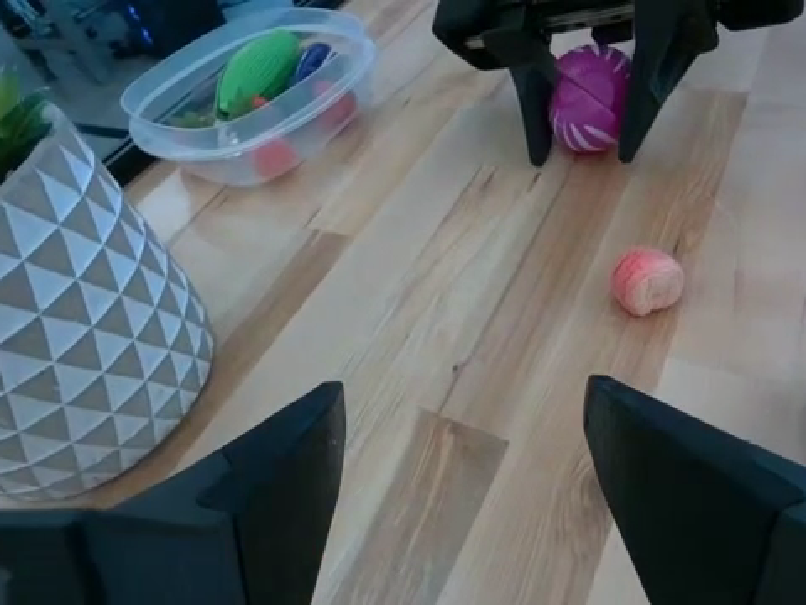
<question>Assuming the white patterned pot at (42, 338) stays put, should the pink-and-white striped ball at (595, 66) be carried down or up in the picture to reach it?</question>
<answer>Down</answer>
<question>Getting the small pink toy fruit at (647, 276) to the white patterned pot at (42, 338) means moving it which way on screen, right or left?</question>
<answer>Left</answer>
<question>Up or down in the image: which way must the small pink toy fruit at (647, 276) move to reach the pink-and-white striped ball at (595, 66)?</question>
<answer>Up</answer>
<question>The white patterned pot at (42, 338) is staying where it is; to get the pink-and-white striped ball at (595, 66) there, must it go farther from the camera or closer to it?</question>
<answer>Closer</answer>
<question>The pink-and-white striped ball at (595, 66): which way does the white patterned pot at (42, 338) have to move to get there, right or left?</question>
<answer>Right</answer>
<question>Would 20 centimetres of travel straight ahead put the fingertips further forward than the small pink toy fruit at (647, 276)? True or false?</question>
<answer>True</answer>
